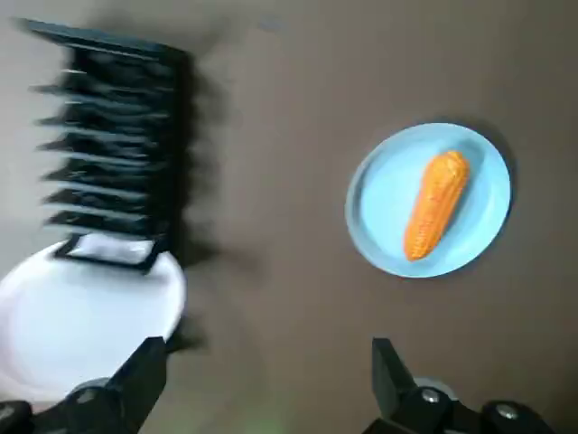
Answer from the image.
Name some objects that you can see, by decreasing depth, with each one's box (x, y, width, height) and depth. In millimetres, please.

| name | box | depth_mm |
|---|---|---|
| white plate | [346, 123, 165, 155] | 410 |
| white plate | [0, 243, 186, 159] | 365 |
| orange corn cob | [404, 151, 66, 110] | 362 |
| black dish rack | [21, 20, 171, 253] | 356 |

